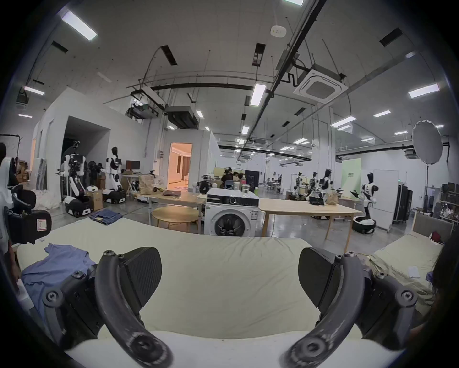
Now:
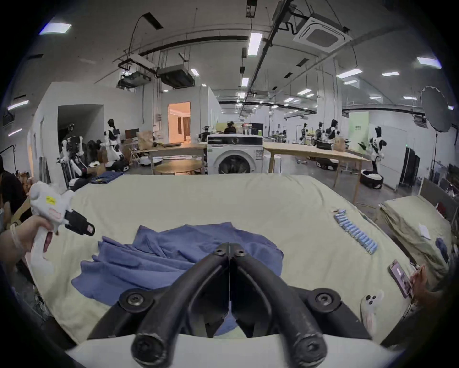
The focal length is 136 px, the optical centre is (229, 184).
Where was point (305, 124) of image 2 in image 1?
[300, 173]
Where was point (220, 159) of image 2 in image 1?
[217, 216]
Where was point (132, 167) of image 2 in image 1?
[128, 199]
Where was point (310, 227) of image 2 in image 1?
[294, 296]
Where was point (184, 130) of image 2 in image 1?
[183, 169]
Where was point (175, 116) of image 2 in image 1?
[176, 154]
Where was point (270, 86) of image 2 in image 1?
[268, 134]
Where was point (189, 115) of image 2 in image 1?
[190, 156]
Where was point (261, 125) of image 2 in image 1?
[257, 172]
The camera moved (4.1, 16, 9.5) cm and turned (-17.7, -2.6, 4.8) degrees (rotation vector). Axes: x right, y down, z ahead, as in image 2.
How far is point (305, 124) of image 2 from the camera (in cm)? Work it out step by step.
Match in image 1: (300, 173)
Lens distortion: too large to triangulate
Depth ≈ 537.4 cm
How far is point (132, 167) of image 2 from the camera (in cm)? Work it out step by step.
Match in image 1: (128, 199)
Lens distortion: too large to triangulate
Depth ≈ 347.4 cm
